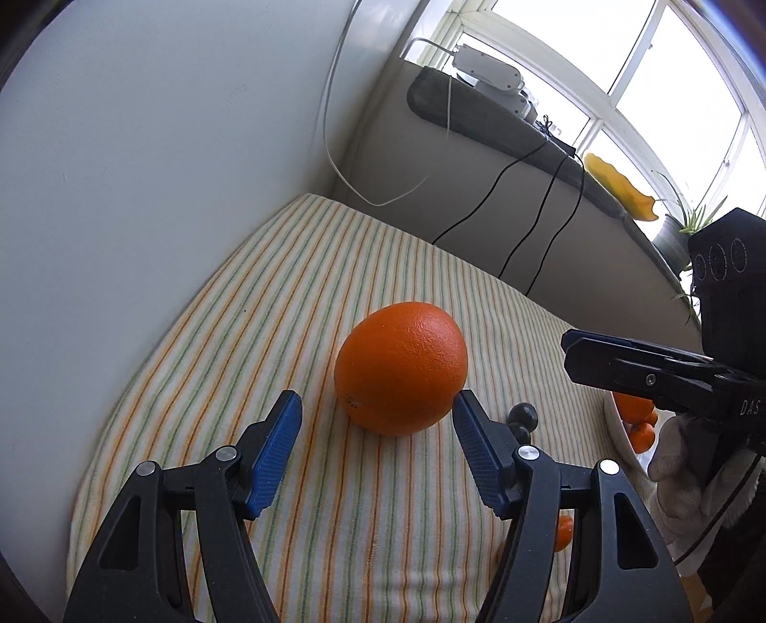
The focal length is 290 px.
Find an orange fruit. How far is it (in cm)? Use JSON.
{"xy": [402, 362], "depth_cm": 12.2}
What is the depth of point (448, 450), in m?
0.160
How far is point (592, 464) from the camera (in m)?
0.197
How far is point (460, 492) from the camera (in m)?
0.143
